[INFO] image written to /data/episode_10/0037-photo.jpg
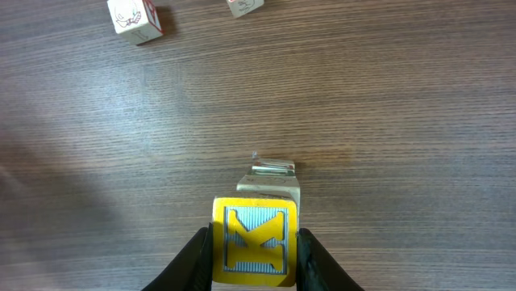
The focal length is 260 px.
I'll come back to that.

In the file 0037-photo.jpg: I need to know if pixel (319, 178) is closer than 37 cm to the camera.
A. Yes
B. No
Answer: A
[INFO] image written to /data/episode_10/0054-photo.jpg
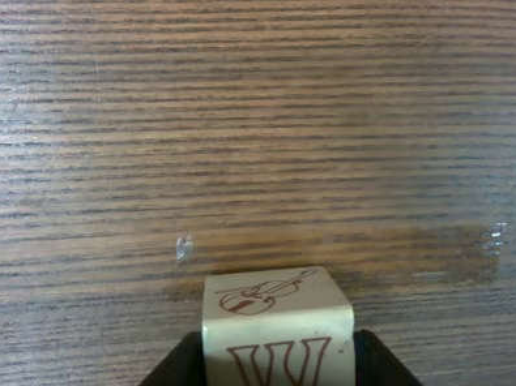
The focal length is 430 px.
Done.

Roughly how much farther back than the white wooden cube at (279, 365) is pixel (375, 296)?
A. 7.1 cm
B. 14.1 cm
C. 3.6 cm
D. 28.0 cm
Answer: C
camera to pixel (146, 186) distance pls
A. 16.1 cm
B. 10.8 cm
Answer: B
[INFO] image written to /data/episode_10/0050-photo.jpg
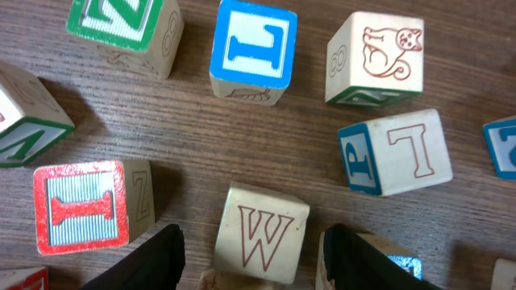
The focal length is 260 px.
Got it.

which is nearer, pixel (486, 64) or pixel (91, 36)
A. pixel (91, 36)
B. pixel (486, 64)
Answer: A
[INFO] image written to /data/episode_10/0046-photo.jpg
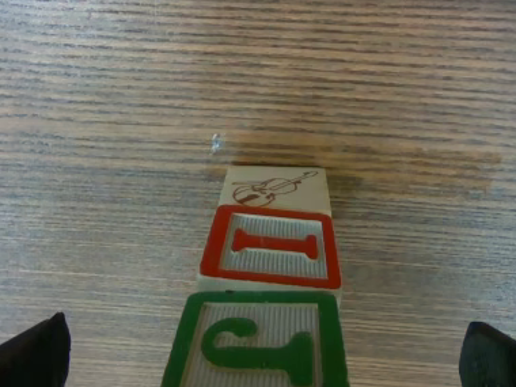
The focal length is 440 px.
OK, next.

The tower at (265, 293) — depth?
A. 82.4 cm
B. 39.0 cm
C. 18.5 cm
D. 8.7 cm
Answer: D
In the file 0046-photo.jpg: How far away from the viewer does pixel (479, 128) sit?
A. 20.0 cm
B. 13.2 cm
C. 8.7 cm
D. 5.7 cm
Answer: B
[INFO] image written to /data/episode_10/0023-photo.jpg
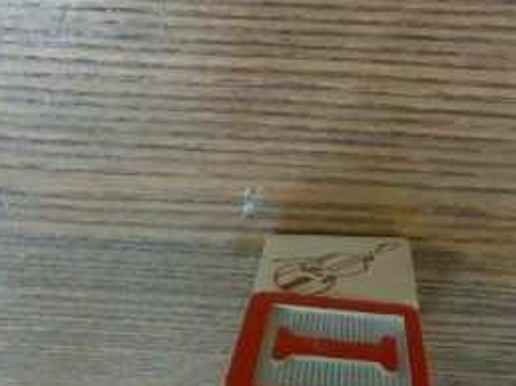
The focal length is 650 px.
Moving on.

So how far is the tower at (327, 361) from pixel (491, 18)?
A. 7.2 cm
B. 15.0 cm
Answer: A
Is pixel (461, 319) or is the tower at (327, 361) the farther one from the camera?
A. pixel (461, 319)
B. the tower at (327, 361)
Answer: A
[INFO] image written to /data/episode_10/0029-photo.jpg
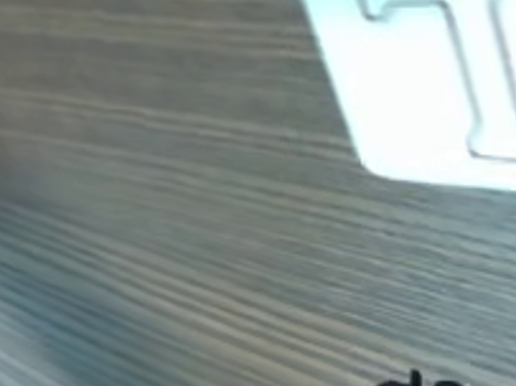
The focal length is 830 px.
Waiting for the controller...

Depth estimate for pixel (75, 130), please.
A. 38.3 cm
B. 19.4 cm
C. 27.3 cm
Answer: B
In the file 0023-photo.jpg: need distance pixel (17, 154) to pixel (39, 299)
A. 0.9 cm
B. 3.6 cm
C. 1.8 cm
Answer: B
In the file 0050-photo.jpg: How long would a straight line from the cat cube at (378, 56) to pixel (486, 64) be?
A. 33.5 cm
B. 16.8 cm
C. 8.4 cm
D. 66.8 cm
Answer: C
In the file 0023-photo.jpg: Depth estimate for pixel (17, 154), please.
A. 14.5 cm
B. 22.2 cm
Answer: A
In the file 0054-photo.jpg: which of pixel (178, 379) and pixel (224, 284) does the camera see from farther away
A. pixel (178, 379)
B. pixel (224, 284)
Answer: B
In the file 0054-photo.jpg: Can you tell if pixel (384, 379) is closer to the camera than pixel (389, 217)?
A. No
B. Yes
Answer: B
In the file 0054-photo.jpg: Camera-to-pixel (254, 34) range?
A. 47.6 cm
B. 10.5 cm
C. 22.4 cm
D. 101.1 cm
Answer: B
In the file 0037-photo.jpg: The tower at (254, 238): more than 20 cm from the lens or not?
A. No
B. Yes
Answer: A
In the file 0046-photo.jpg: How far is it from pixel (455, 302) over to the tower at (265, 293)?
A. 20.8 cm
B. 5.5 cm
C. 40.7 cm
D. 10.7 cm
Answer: D
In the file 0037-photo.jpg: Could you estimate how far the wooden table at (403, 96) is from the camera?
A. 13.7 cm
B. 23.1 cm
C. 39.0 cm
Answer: B
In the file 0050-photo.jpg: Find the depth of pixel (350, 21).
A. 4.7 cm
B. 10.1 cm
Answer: B
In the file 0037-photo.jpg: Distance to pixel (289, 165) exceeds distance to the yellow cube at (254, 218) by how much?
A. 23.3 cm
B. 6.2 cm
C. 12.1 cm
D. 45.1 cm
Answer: C
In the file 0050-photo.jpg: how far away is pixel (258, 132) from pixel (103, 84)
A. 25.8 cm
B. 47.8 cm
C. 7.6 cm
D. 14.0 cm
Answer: C
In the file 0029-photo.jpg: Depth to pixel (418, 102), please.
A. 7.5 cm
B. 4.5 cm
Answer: A
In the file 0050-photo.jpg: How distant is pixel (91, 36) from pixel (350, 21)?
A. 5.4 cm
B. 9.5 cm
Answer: B
